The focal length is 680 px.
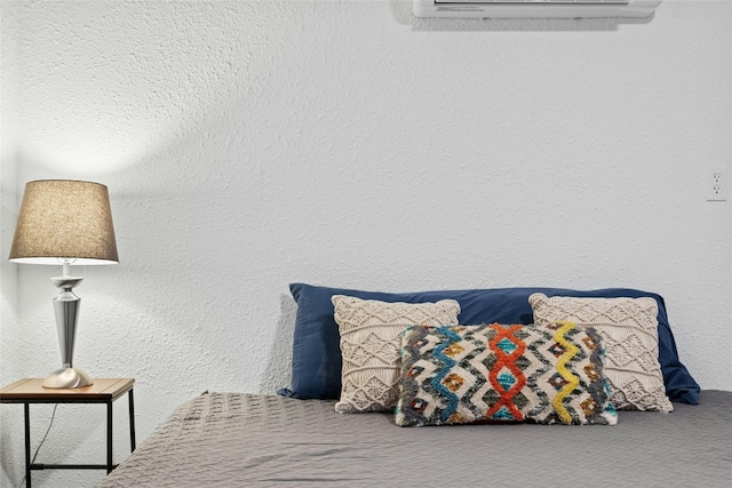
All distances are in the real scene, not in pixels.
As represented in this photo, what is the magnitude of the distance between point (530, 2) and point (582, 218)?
0.74m

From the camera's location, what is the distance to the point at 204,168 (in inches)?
91.1

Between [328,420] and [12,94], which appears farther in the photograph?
[12,94]

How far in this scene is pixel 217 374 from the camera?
2.30 meters

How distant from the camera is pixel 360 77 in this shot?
232cm

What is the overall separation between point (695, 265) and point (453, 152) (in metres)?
0.91

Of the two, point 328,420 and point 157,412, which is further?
point 157,412

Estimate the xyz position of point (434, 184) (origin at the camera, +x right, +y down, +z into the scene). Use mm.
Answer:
(231, -202, 2311)

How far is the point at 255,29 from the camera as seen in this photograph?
7.65 feet

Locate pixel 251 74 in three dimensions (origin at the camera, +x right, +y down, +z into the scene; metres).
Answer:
(-0.39, -0.58, 2.33)

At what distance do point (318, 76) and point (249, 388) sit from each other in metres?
1.09

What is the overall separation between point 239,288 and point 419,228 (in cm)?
64

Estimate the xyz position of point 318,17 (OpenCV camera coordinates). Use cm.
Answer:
(-16, -78, 233)

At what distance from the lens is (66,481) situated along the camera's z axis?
2.30 metres

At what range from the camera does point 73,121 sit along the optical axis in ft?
7.63

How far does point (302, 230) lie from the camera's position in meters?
2.30

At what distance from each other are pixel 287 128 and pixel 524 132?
0.81 m

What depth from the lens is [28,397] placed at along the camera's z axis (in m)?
1.91

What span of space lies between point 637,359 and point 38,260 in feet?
5.93

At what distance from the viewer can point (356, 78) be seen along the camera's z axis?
2324mm
